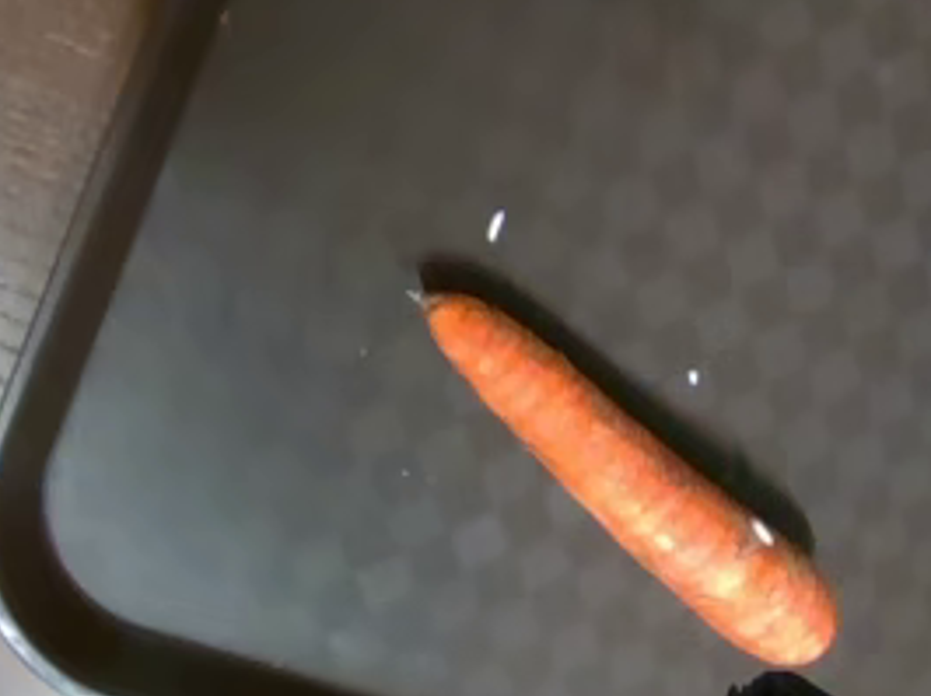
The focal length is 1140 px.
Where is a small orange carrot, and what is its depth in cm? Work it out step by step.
Pixel: (708, 547)
Edges: (429, 321), (827, 647)
Apparent span = √((827 − 429)² + (647 − 321)²) = 514 px
True span ≈ 12.5 cm
Distance from the camera = focal length × true span ÷ apparent span = 1140 × 12.5 ÷ 514 = 27.7 cm
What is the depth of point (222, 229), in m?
0.249
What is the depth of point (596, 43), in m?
0.255
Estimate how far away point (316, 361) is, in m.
0.259
